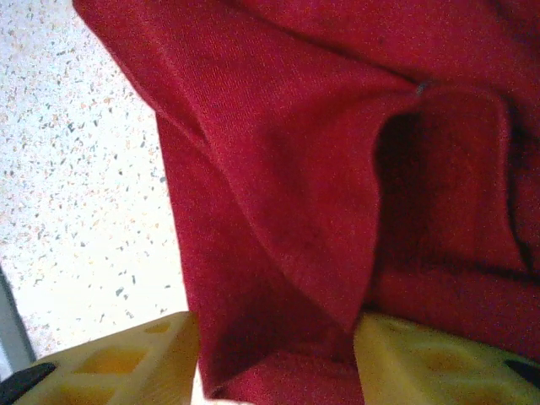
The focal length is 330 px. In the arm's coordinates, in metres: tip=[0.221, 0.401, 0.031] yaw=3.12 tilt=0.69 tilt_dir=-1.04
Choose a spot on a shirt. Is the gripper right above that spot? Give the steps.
Shirt: at (287, 253)
Going straight down, the gripper lands at: (289, 320)
Gap right in the picture ~ 0.005 m
Gap up in the picture ~ 0.021 m
Picture right, in the arm's axes = (cos(yaw), sin(yaw)) = (cos(3.12), sin(3.12)) = (-1.000, 0.022)
Picture up, in the arm's axes = (-sin(yaw), cos(yaw)) = (-0.022, -1.000)
Move = gap right * picture right + gap up * picture up = 0.005 * (-1.000, 0.022) + 0.021 * (-0.022, -1.000) = (-0.005, -0.021) m
New position = tip + move = (0.221, 0.401) + (-0.005, -0.021) = (0.216, 0.380) m
Length of the move = sqrt((-0.005)**2 + (-0.021)**2) = 0.022 m
Lined up (within 0.02 m)? 0.022 >= 0.02, so no
